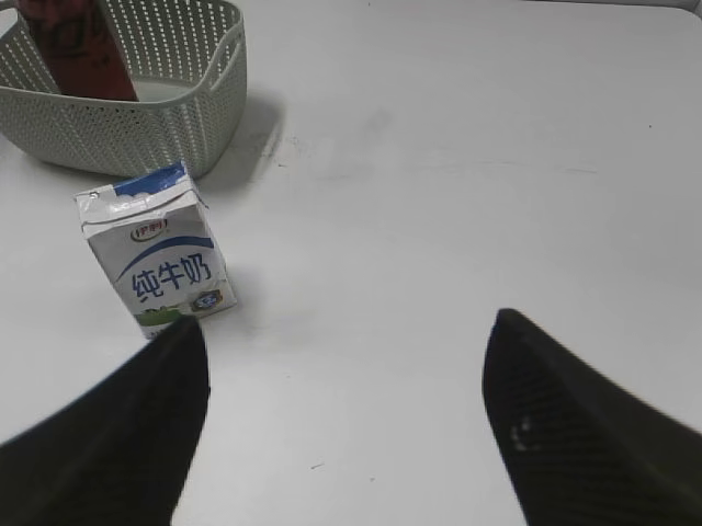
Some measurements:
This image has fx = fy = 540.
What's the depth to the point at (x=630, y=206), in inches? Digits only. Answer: 16.7
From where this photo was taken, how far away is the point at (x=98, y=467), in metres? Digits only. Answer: 0.067
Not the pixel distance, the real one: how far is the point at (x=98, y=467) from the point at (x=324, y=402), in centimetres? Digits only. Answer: 28.3
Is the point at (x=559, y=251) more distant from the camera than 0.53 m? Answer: Nope.
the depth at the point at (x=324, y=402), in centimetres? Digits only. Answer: 34.1
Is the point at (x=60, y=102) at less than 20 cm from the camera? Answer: Nope.
